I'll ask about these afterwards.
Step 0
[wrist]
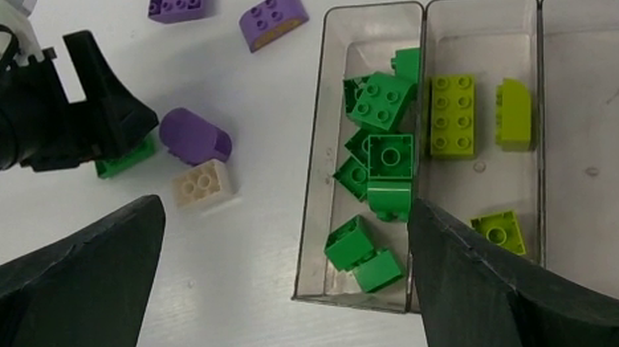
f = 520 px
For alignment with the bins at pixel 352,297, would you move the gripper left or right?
Right.
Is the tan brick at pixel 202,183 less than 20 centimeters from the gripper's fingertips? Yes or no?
No.
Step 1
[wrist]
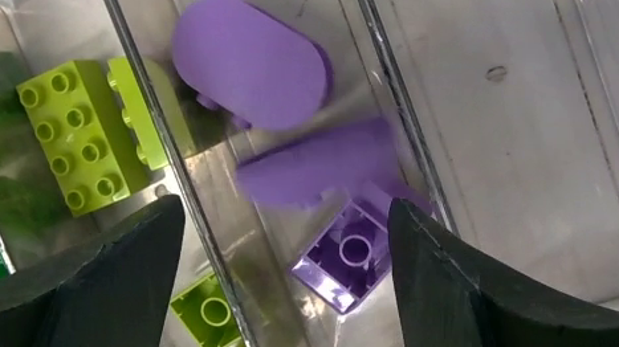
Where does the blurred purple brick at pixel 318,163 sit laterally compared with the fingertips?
Right by 1.2 centimeters.
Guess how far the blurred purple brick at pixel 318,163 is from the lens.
20.8 centimeters.
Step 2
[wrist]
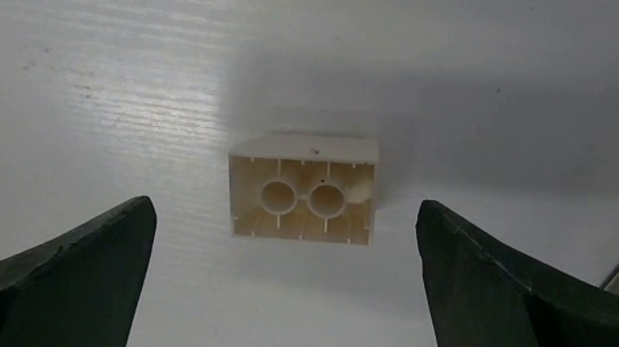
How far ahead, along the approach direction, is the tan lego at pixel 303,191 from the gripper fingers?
1.5 centimeters.
